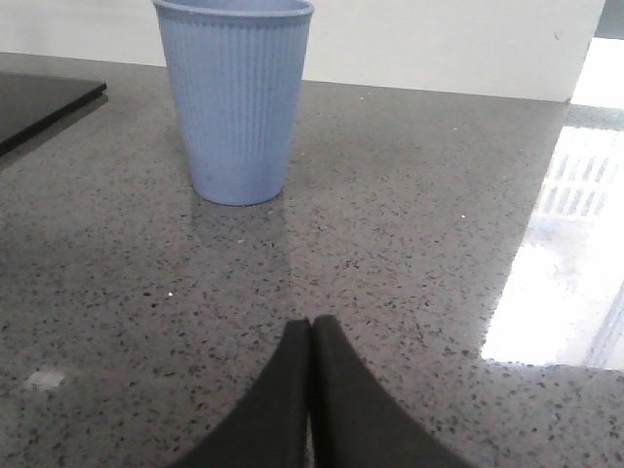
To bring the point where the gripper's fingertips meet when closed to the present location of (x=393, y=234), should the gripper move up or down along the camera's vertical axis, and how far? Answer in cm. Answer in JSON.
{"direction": "up", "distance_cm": 2.5}

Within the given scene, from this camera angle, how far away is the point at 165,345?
0.187 meters

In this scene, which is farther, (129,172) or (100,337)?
(129,172)

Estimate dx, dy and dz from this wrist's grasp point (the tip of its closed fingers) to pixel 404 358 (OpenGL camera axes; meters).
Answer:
(0.035, -0.022, -0.075)

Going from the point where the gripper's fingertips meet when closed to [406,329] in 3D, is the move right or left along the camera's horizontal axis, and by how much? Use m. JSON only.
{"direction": "right", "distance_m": 0.038}

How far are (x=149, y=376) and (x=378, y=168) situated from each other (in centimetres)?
22.6

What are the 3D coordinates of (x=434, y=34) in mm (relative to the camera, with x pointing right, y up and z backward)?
(130, 195, -502)

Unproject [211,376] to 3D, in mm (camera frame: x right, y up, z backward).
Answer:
(-36, -56, -176)

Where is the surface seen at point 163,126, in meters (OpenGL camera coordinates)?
(-0.118, 0.078, -0.389)

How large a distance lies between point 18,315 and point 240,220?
115 mm

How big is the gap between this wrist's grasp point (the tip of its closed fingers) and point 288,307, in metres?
0.095

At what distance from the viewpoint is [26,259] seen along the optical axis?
0.225m

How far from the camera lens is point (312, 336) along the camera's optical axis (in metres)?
0.101

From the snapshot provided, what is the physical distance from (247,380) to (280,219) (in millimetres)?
115

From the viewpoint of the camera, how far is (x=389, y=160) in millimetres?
362

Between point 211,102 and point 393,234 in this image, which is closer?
point 211,102

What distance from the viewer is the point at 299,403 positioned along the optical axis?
0.077 meters

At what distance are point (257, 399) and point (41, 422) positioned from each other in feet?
0.374

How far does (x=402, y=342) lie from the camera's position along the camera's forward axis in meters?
0.198

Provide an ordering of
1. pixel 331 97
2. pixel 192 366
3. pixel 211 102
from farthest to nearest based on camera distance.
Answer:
pixel 331 97
pixel 211 102
pixel 192 366

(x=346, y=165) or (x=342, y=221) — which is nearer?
(x=342, y=221)

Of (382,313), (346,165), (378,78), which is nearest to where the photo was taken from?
(382,313)

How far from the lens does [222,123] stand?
0.248m

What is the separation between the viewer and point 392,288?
9.01 inches

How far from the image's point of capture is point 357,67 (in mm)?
524

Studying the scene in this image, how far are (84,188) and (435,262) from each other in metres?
0.208

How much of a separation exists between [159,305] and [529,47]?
47.1 centimetres
